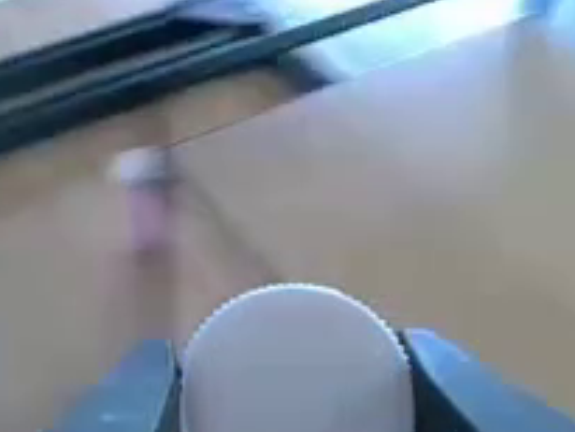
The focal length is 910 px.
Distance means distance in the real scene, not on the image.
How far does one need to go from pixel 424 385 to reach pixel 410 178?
260 millimetres

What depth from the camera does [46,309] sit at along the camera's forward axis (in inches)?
18.78

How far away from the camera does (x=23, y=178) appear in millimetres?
554

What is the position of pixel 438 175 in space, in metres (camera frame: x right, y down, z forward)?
(0.057, -0.016, 0.353)

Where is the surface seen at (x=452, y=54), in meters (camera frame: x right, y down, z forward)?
(0.072, -0.072, 0.412)

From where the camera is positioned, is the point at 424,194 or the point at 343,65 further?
the point at 343,65

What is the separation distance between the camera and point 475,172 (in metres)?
0.356

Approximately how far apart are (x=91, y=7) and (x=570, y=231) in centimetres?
47.3

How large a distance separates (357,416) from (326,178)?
249mm

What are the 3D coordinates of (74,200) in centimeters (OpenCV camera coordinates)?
(-13.0, -0.9, 54.2)

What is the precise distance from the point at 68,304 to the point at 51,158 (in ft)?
0.414

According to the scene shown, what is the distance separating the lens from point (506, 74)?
40.4 cm

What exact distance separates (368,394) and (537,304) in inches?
8.68

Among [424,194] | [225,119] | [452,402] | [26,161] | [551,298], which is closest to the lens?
[452,402]

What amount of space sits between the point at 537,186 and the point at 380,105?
0.236 ft

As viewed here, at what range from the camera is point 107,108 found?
604 millimetres

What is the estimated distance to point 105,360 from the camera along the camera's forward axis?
0.457 meters

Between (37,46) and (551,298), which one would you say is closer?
(551,298)

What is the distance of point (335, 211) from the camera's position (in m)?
0.332

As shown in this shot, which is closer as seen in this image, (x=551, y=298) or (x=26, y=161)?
(x=551, y=298)

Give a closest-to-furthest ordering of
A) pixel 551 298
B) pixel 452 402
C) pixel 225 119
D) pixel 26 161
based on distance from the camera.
1. pixel 452 402
2. pixel 551 298
3. pixel 26 161
4. pixel 225 119

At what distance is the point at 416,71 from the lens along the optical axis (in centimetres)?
40.1

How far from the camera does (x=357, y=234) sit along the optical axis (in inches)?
12.76
